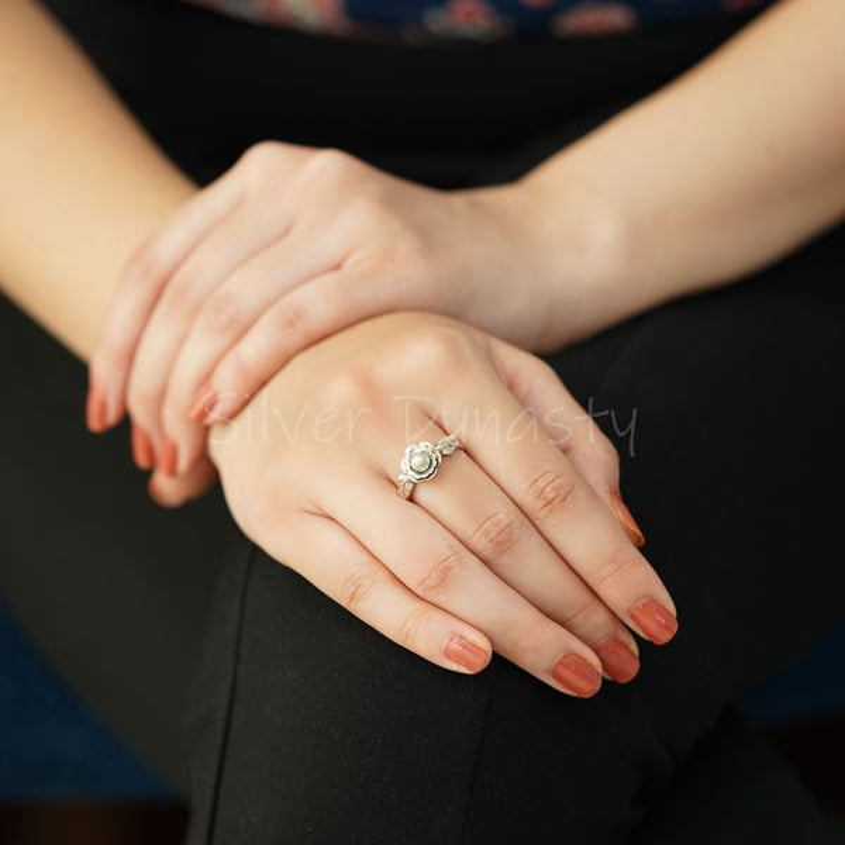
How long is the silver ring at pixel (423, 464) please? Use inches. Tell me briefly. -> Roughly 0.7 in.
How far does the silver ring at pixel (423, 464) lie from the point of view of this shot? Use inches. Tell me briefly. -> I'd say 13.5 in.
